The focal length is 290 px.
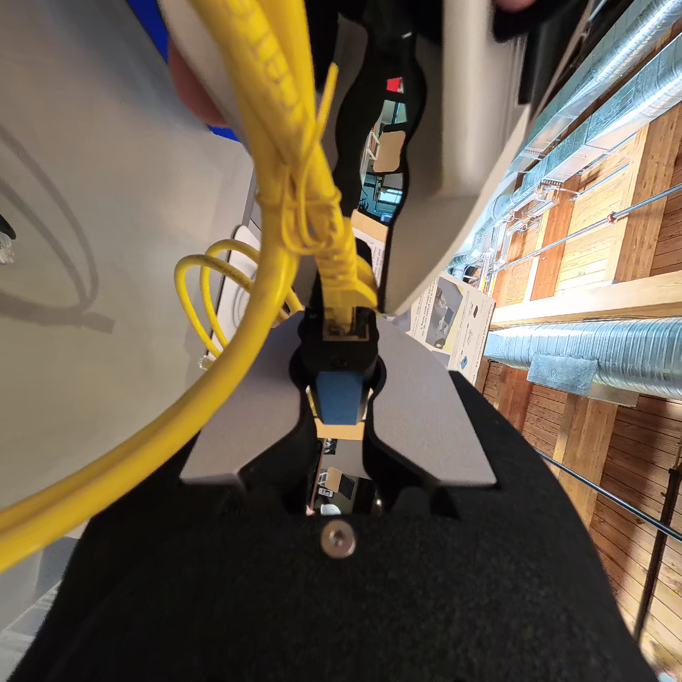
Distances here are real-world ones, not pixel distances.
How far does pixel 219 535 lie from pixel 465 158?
0.282 ft

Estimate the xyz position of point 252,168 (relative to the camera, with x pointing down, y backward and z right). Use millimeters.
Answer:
(-254, -421, -131)

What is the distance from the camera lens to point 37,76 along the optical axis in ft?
0.507

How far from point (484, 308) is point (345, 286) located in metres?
0.622

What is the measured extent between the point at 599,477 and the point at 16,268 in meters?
3.854

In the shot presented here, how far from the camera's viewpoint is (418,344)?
0.105 meters

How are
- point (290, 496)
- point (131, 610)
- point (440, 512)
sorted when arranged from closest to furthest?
point (131, 610), point (440, 512), point (290, 496)

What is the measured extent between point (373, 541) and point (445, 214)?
2.77 inches

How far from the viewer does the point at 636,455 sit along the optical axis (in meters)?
2.428

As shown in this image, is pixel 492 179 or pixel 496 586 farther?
pixel 492 179

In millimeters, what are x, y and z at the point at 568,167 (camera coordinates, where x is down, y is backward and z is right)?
(-2043, -3362, 2673)

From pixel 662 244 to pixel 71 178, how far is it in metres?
4.003

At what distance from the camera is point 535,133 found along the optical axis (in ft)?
12.695

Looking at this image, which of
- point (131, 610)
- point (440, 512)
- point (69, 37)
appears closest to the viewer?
point (131, 610)

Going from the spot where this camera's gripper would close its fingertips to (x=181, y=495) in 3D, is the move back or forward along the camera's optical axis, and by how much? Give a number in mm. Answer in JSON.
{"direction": "back", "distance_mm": 84}

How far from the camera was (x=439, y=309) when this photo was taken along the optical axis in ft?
1.726

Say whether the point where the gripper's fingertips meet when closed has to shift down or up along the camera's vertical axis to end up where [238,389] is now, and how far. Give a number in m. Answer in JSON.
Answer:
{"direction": "down", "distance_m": 0.025}

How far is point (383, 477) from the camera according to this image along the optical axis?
72 mm

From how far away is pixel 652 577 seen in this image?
2.072 metres

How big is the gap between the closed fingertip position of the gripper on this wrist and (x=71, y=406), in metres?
0.226

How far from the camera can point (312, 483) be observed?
4034 millimetres

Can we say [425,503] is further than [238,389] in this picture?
No

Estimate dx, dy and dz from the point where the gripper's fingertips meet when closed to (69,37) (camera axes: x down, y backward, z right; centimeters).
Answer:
(-16.4, -2.2, -15.6)

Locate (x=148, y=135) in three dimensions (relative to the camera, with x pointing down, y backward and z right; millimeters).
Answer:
(-166, -231, -156)

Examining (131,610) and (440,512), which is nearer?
(131,610)

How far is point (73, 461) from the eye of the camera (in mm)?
230

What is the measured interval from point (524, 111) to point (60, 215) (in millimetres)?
249
